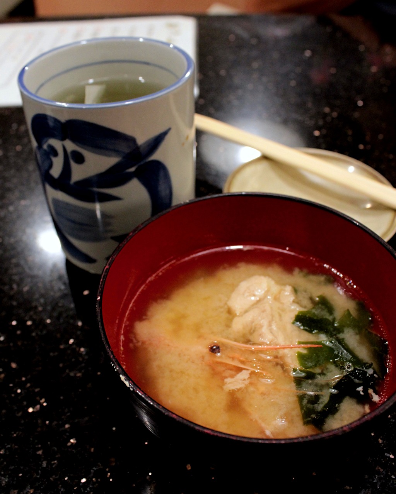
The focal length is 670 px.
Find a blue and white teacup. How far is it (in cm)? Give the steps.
Position in the image: (109, 140)
Opposite edges: (95, 273), (121, 37)
Span in the image = sqrt((121 - 95)**2 + (273 - 37)**2) = 237 px
True span ~ 9.8 cm
Depth = focal length * true span / span in the image = 670 * 9.8 / 237 = 27.7 cm
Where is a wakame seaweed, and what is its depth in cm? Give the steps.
Position in the image: (337, 361)
Opposite edges: (321, 428), (346, 310)
Span in the image = sqrt((346 - 321)**2 + (428 - 310)**2) = 121 px
True span ~ 4.5 cm
Depth = focal length * true span / span in the image = 670 * 4.5 / 121 = 24.9 cm
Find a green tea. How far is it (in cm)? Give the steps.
Position in the image: (107, 91)
Opposite edges: (52, 97), (164, 86)
Span in the image = sqrt((164 - 52)**2 + (97 - 86)**2) = 113 px
True span ~ 5.0 cm
Depth = focal length * true span / span in the image = 670 * 5.0 / 113 = 29.6 cm
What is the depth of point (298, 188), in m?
0.342
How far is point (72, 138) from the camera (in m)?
0.257
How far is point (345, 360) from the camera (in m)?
0.251
